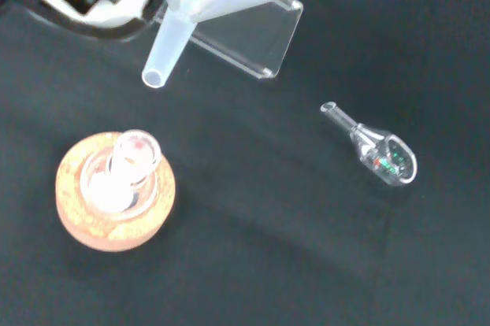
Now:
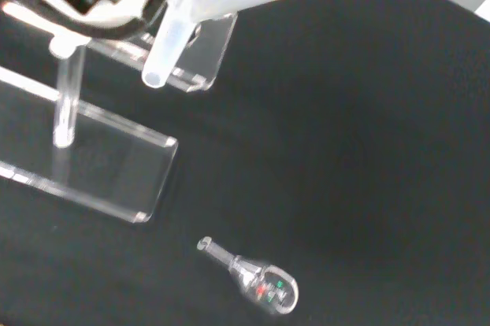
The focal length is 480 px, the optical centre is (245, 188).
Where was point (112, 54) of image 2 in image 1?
out of view
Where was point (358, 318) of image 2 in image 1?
[472, 202]
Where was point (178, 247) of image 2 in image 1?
[302, 106]
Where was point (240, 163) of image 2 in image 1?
[364, 35]
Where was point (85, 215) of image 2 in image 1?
[216, 60]
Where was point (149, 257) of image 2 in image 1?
[274, 111]
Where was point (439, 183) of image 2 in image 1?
out of view
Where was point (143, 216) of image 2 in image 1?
[269, 72]
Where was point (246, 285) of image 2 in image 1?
[365, 152]
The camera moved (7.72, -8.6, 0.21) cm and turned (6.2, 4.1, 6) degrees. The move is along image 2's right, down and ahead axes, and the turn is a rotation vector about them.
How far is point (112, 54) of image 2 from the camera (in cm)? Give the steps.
Match in image 1: out of view, so can't triangulate
Estimated depth ≈ 29.8 cm
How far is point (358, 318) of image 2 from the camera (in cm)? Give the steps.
Match in image 1: (472, 202)
Lens distortion: small
With the camera's turn undone = (472, 202) rotated by (-6.2, -4.1, -6) degrees = (435, 231)
Disparity in y = 231 - 318 = -87 px
Pixels from centre = 231 - 188 = 43 px
Depth = (focal length · move down - pixels from centre · move ahead) / disparity = (480 · (-8.6) - 43 · 0.21) / (-87) = (-4128 - 9.03) / (-87) = -4137.03 / (-87) = 47.6 cm
